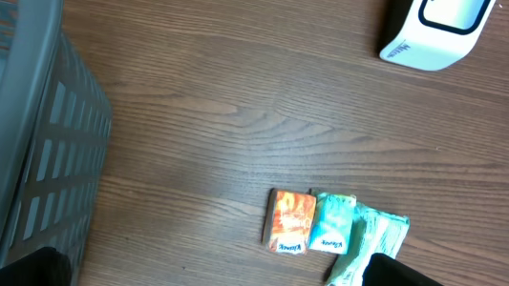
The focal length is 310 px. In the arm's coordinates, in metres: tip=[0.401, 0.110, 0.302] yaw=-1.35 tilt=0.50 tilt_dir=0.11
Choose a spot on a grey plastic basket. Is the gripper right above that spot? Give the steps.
Grey plastic basket: pixel (9, 112)
Where the gripper would land: (198, 193)
Offset right in the picture ~ -0.075 m
Offset up in the picture ~ 0.051 m
Picture right, in the arm's axes = (cos(yaw), sin(yaw)) = (cos(-1.35), sin(-1.35)) = (0.219, -0.976)
Picture up, in the arm's axes = (-sin(yaw), cos(yaw)) = (0.976, 0.219)
Move = offset right * picture right + offset up * picture up = -0.075 * (0.219, -0.976) + 0.051 * (0.976, 0.219) = (0.033, 0.084) m
Target = tip + move = (0.401, 0.110) + (0.033, 0.084) = (0.434, 0.194) m
Length of the move = sqrt(0.033**2 + 0.084**2) = 0.090 m
Lined up (within 0.02 m)? 0.090 >= 0.02, so no
